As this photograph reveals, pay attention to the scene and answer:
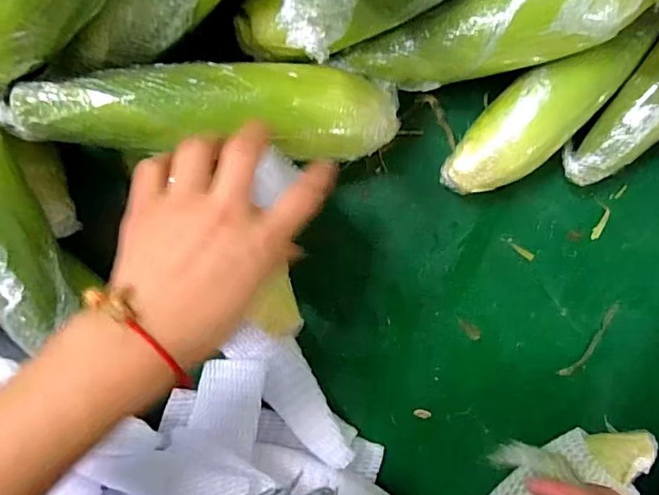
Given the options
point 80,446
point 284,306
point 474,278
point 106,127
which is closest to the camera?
point 80,446

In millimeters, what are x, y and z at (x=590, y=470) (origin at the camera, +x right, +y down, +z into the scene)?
(205, 176, 364)

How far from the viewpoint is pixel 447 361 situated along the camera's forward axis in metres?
0.436

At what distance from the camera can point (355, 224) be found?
436mm

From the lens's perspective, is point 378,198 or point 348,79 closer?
point 348,79

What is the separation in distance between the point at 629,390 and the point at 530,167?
225mm

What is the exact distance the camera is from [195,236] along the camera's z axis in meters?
0.292

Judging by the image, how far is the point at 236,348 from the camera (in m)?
0.441

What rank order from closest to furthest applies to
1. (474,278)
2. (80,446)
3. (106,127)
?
(80,446) < (106,127) < (474,278)

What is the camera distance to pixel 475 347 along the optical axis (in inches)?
17.01

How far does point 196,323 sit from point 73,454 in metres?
0.080

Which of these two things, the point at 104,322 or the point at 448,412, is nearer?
the point at 104,322

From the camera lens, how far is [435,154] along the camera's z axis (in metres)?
0.422

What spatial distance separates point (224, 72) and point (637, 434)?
418 mm

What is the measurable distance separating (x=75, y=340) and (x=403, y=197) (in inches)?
10.21

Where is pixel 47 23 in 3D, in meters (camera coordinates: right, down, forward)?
(-0.147, -0.119, 0.314)

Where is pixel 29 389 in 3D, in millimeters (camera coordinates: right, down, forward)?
(-133, 66, 258)

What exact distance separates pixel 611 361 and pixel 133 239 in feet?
1.276

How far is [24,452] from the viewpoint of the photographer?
0.810 ft

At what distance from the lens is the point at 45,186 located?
0.415 metres

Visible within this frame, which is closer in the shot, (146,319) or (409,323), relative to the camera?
(146,319)

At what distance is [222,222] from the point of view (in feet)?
0.953
